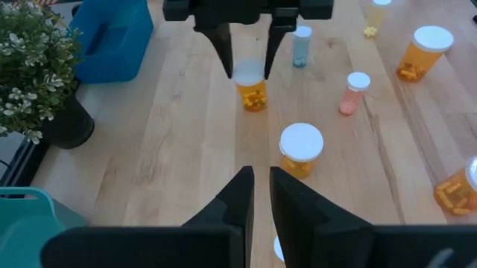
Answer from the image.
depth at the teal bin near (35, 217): 31 centimeters.
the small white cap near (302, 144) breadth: 4 centimeters.
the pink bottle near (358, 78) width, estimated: 2 centimeters.
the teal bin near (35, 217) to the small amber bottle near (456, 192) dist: 49 centimeters.
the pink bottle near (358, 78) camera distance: 30 centimeters.
